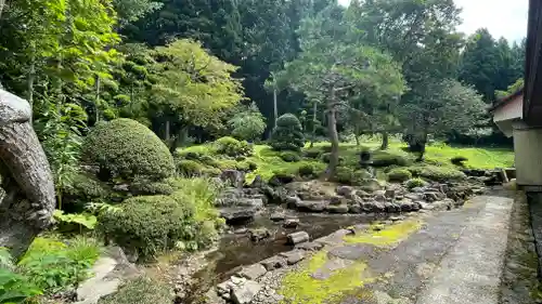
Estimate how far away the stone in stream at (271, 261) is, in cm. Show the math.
Edge pixels: (263, 265), (284, 258)
Physical size ~ 29.8 cm
Size in pixels = sqrt((284 - 263)**2 + (265 - 258)**2) = 22 px
Focal length ~ 300 px
Distance from the camera = focal length * physical size / size in pixels = 300 * 29.8 / 22 = 406.4 cm
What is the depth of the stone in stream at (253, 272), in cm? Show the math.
Edge pixels: (240, 276), (262, 264)
Physical size ~ 31.3 cm
Size in pixels = sqrt((262 - 240)**2 + (276 - 264)**2) = 25 px
Distance from the camera = focal length * physical size / size in pixels = 300 * 31.3 / 25 = 375.6 cm
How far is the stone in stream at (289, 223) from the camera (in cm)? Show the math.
Edge pixels: (282, 223), (299, 223)
Physical size ~ 37.4 cm
Size in pixels = 299 - 282 = 17 px
Distance from the camera = focal length * physical size / size in pixels = 300 * 37.4 / 17 = 660.0 cm
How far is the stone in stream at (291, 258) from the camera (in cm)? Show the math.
Edge pixels: (281, 256), (304, 251)
Physical size ~ 33.2 cm
Size in pixels = sqrt((304 - 281)**2 + (256 - 251)**2) = 24 px
Distance from the camera = focal length * physical size / size in pixels = 300 * 33.2 / 24 = 415.0 cm
